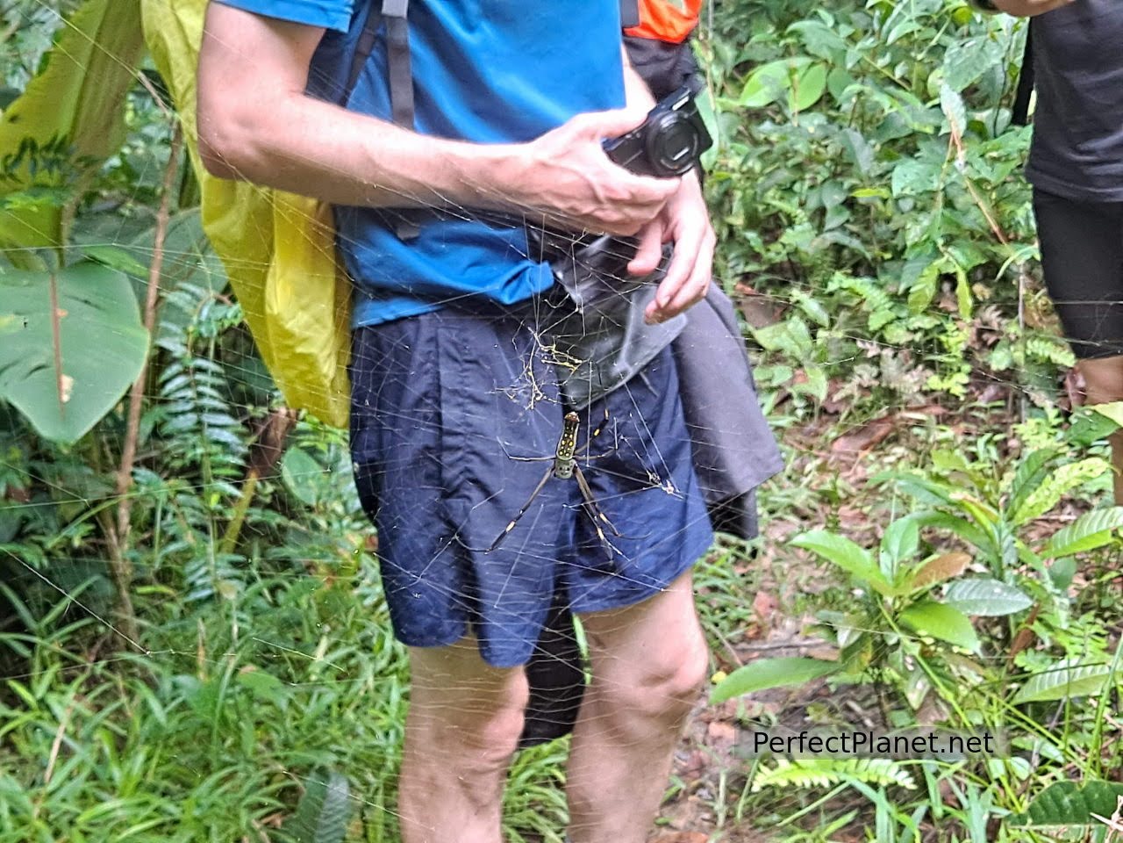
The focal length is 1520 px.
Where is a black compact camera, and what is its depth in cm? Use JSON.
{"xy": [664, 139], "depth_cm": 146.6}
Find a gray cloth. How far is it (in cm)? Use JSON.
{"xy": [722, 405], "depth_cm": 173.0}
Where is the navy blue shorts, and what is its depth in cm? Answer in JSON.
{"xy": [492, 461], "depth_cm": 162.2}
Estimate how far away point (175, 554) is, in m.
1.792
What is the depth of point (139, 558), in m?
1.810
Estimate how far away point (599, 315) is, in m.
1.604
